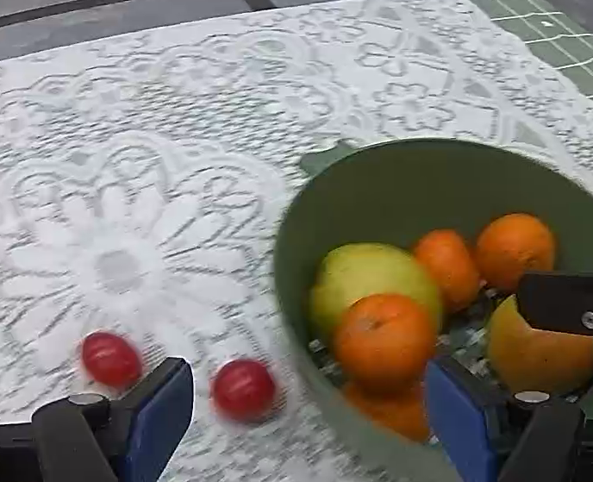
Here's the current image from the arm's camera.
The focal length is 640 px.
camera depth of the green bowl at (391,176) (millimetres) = 350
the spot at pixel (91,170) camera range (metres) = 0.431
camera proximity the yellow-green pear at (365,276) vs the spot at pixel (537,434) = spot at pixel (537,434)
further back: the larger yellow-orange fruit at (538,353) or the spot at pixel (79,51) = spot at pixel (79,51)
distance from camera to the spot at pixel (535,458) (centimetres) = 8.2
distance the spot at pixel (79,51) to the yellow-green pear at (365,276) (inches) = 14.6
